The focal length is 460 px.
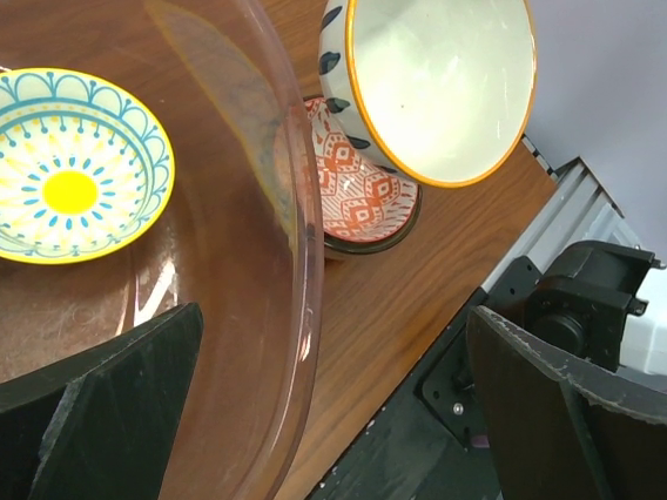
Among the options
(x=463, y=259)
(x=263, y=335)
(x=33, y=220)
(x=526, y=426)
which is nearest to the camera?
(x=526, y=426)

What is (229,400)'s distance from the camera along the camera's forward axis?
1.046 ft

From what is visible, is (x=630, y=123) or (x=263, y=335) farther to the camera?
(x=630, y=123)

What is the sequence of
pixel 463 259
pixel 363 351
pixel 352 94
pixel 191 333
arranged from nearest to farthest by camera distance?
1. pixel 191 333
2. pixel 352 94
3. pixel 363 351
4. pixel 463 259

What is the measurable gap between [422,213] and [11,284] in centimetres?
32.9

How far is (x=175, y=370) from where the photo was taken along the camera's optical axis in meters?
0.131

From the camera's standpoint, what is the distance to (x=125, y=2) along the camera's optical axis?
1.253 feet

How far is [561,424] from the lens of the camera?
8.1 centimetres

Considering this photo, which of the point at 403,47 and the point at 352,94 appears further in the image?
the point at 403,47

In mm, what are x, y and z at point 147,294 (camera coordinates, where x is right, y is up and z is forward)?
(-127, -30, 318)

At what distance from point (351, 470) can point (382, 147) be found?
0.837 feet

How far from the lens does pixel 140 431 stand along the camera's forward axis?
0.364ft

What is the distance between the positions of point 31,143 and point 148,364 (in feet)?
0.836

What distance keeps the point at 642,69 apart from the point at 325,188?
0.384 m

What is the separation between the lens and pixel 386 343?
38.3 centimetres

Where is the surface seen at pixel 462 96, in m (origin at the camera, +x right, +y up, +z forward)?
(0.067, 0.080, 0.235)

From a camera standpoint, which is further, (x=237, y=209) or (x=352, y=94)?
(x=237, y=209)

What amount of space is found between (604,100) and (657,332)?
14.09 inches

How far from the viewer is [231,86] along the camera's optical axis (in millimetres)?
267

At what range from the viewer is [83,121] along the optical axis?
30.6 centimetres

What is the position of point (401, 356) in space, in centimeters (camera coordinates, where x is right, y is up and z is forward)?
(5.7, -9.0, 38.5)

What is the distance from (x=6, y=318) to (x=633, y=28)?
1.995 ft

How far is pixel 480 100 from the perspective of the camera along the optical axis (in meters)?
0.230
